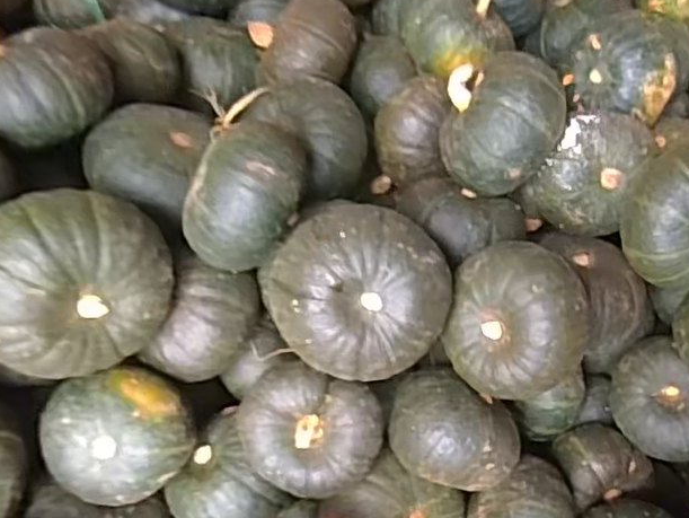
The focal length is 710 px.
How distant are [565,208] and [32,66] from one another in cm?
40.3

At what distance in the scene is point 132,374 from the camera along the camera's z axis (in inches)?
21.66

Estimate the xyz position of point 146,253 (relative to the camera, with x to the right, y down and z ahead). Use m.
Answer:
(-0.127, -0.001, 0.515)

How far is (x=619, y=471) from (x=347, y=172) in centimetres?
34.1

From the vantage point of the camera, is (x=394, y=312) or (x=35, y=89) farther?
(x=35, y=89)

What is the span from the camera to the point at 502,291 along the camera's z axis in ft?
1.603

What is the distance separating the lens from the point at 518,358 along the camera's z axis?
19.18 inches

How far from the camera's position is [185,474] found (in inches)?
22.26

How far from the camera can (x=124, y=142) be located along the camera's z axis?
584 mm

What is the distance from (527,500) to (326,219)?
26.1 cm

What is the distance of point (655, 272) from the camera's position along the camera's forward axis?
1.753 ft

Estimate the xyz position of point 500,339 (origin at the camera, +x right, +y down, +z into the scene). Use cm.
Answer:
(11.4, 5.8, 49.8)

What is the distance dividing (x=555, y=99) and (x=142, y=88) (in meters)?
0.356

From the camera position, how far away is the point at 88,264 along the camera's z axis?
1.617ft

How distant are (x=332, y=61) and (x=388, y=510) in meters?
0.394

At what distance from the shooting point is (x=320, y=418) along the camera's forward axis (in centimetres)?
51.1

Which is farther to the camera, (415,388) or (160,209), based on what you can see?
(160,209)

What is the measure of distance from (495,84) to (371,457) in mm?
290

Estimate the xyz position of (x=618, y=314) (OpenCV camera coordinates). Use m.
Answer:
(0.220, 0.045, 0.538)

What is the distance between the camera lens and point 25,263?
478 mm
